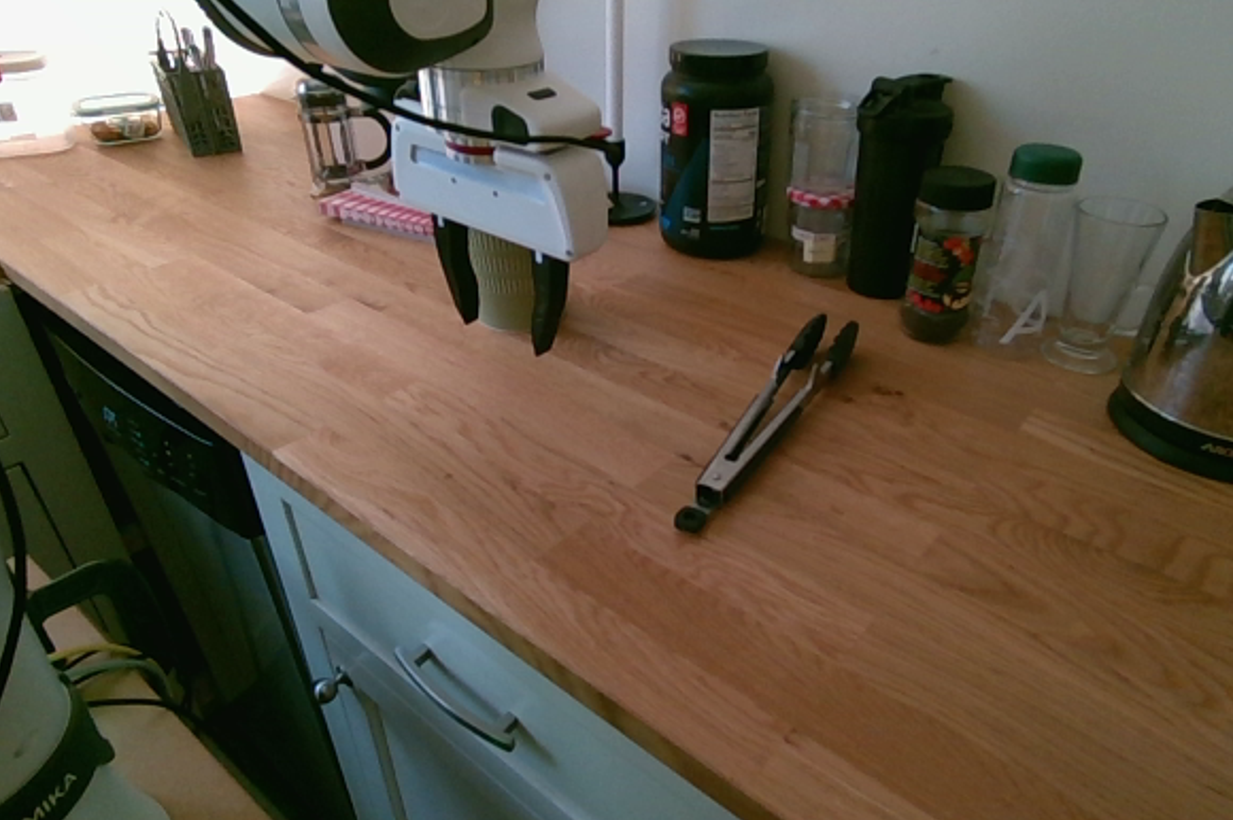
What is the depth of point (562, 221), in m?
0.57
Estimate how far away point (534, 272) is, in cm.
62.9
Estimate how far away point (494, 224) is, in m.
0.62
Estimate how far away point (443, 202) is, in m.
0.65
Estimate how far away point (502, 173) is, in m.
0.60
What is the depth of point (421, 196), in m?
0.66
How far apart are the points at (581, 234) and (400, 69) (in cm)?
15.6
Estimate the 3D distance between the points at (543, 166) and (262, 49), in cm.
19.0
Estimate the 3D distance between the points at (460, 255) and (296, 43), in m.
0.22
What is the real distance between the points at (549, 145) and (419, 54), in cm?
9.9
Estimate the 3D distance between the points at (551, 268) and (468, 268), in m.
0.10
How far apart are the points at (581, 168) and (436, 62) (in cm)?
11.4
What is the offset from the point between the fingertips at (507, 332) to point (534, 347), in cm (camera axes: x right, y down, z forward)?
2.8, 1.4, -3.2
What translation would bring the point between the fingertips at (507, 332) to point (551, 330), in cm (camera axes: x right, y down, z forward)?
4.2, 0.0, -3.3
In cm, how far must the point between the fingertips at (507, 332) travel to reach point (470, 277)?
5.6
